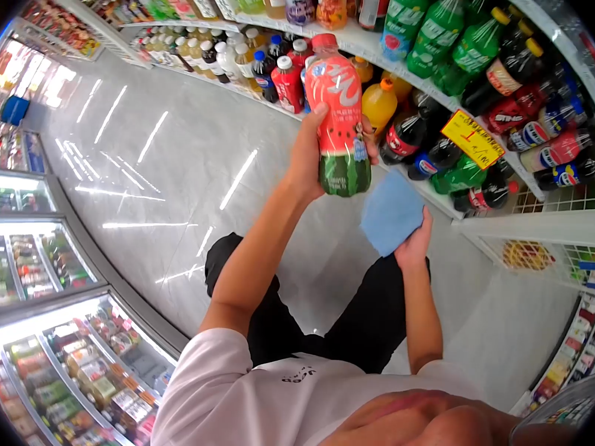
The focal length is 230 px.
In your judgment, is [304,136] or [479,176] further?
[479,176]

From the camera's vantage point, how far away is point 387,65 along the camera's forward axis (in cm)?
34.9

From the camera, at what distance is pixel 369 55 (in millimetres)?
355

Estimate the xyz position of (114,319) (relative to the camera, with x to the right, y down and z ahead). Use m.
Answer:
(-0.884, 0.466, 0.762)

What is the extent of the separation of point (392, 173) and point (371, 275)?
26.6 centimetres

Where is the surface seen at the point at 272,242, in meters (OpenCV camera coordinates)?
(-0.036, 0.028, 0.327)

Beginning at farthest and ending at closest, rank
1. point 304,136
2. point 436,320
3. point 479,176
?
1. point 479,176
2. point 436,320
3. point 304,136

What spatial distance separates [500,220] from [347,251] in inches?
24.60

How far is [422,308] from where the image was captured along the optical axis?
1.320 feet

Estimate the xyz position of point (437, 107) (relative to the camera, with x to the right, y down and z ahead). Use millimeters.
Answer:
(400, -329, 500)

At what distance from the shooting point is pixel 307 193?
12.16 inches

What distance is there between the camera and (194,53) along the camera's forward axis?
0.626 meters

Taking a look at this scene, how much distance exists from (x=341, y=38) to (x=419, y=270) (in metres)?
0.508

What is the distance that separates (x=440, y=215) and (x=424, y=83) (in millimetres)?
597

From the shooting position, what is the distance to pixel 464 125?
1.135 ft

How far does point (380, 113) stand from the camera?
525 mm

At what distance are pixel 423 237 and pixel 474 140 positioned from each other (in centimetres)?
24.4

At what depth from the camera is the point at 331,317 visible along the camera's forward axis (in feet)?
2.934

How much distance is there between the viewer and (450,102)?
328 mm

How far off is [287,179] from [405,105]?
45.5 cm

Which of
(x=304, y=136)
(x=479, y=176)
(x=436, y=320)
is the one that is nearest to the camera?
(x=304, y=136)
